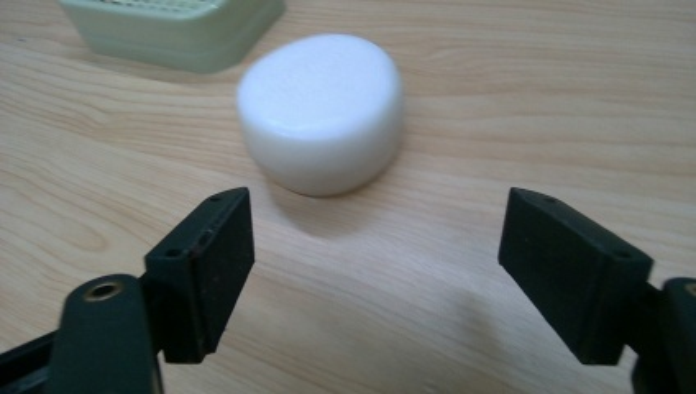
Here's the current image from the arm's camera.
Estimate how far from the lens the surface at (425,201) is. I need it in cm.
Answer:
14.1
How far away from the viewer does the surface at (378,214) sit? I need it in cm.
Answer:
14.0
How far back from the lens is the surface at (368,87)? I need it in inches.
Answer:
5.1
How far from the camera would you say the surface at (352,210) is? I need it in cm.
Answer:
14.2
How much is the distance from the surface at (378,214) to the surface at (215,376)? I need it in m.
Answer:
0.079
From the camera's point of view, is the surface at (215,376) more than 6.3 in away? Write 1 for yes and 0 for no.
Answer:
0
